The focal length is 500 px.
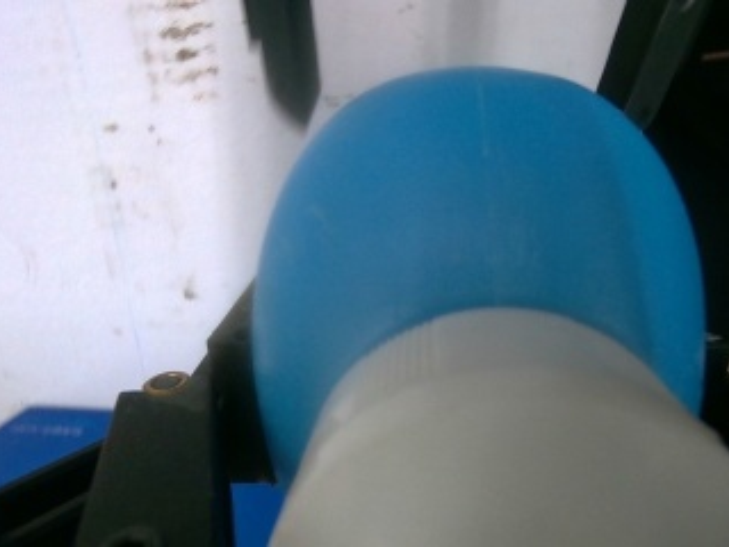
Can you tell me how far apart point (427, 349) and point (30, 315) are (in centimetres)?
34.7

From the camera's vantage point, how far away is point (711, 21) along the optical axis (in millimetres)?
297

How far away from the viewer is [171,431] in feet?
0.25

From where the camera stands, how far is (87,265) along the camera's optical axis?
31.4cm

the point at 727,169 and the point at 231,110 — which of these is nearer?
the point at 231,110

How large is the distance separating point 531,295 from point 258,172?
0.23m

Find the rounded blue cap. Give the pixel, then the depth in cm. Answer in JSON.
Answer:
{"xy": [477, 229], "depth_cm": 7.4}

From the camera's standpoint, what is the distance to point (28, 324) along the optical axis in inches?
13.10

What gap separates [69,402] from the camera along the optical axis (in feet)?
1.14

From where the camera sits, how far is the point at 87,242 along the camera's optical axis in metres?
0.31

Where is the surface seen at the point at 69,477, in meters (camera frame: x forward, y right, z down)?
(0.081, -0.047, 0.032)

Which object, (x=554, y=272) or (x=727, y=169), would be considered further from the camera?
(x=727, y=169)

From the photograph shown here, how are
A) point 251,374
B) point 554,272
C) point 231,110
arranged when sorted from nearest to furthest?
1. point 554,272
2. point 251,374
3. point 231,110

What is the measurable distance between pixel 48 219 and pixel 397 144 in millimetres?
298

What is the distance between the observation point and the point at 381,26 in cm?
25.0

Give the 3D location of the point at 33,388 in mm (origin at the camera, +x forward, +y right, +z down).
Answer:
(348, -224, 78)

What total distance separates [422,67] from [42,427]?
0.32 metres

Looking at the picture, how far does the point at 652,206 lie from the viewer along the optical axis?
0.08 m
